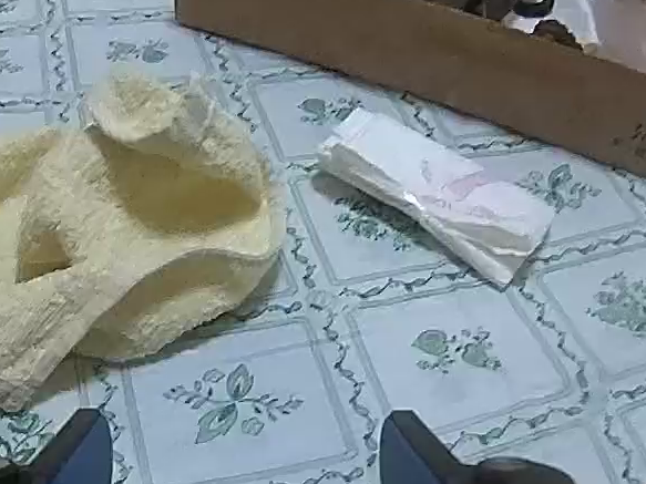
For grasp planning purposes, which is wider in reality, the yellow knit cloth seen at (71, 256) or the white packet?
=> The yellow knit cloth
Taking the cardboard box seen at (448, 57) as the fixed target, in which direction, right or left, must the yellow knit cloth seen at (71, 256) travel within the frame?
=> Right
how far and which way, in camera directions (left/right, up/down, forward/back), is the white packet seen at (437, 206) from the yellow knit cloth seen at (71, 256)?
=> Right 0.163 m, up 0.022 m, forward 0.060 m
